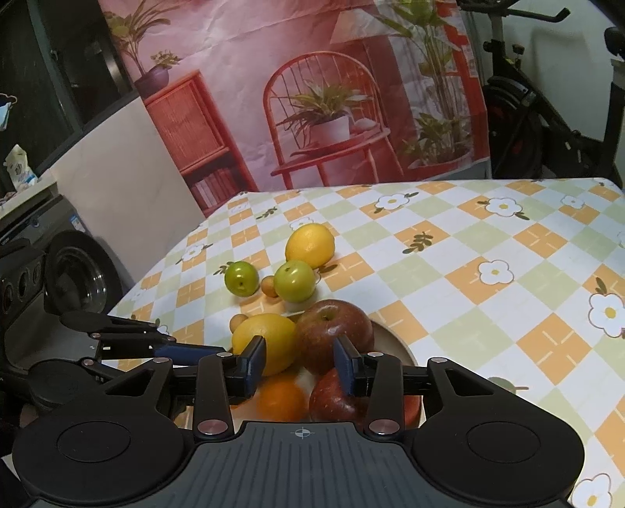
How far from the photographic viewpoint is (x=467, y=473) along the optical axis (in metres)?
0.04

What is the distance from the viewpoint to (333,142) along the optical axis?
92.6cm

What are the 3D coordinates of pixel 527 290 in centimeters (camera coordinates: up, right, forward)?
(-1.7, 21.8, 21.6)

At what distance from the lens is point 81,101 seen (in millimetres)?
964

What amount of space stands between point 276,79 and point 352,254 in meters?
0.73

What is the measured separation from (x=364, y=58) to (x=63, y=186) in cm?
140.8

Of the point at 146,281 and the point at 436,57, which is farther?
the point at 436,57

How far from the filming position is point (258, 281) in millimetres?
369

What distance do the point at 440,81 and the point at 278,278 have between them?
1059mm

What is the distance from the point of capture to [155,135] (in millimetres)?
1035

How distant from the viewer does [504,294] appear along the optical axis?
8.96 inches

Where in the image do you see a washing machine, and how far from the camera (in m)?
(74, 273), 1.058 m

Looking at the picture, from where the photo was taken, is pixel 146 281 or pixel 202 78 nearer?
pixel 146 281

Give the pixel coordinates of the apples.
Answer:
(332, 332)

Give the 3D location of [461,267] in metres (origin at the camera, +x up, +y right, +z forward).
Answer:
(0.006, 0.173, 0.277)

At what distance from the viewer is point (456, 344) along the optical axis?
214 millimetres

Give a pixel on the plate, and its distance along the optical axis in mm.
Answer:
(395, 340), 213 mm

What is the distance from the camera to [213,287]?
43.2 centimetres

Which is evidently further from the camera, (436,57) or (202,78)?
(436,57)

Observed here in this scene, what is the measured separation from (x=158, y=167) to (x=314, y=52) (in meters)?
0.80
